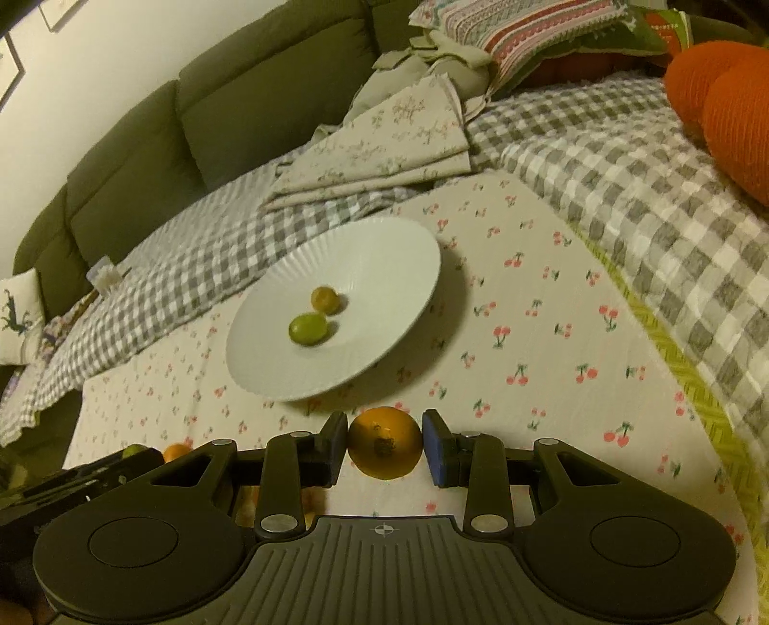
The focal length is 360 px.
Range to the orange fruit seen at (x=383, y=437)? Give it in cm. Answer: 12.4 cm
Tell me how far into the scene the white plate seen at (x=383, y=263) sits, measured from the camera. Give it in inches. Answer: 13.1 in
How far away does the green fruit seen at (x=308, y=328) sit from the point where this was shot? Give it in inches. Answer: 12.2 in
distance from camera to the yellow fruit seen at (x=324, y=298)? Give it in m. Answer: 0.329 m
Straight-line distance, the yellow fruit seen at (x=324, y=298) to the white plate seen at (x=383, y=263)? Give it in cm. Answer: 6.4 cm
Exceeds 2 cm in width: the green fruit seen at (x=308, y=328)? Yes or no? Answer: Yes
